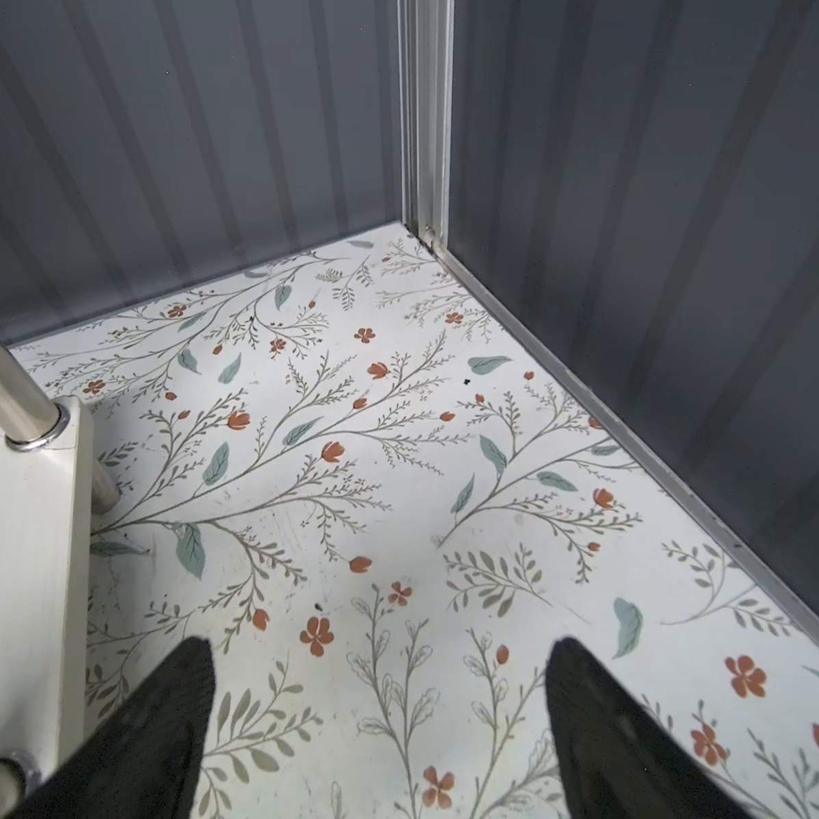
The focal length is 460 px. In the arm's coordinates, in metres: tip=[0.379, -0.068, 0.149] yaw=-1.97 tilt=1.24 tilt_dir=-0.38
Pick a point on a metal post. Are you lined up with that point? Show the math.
Metal post: at (29, 416)
Going straight down, the gripper lands at: (398, 771)
Error right in the picture ≈ -0.176 m
Error up in the picture ≈ 0.126 m
Picture right, in the arm's axes = (cos(yaw), sin(yaw)) = (cos(-1.97), sin(-1.97)) = (-0.389, -0.921)
Picture up, in the arm's axes = (-sin(yaw), cos(yaw)) = (0.921, -0.389)
Move = error right · picture right + error up · picture up = -0.176 · (-0.389, -0.921) + 0.126 · (0.921, -0.389) = (0.185, 0.113) m
Goal = tip + move = (0.379, -0.068) + (0.185, 0.113) = (0.564, 0.045) m
Length of the move = √(0.185² + 0.113²) = 0.217 m
Lined up (within 0.02 m)? 0.217 ≥ 0.02, so no
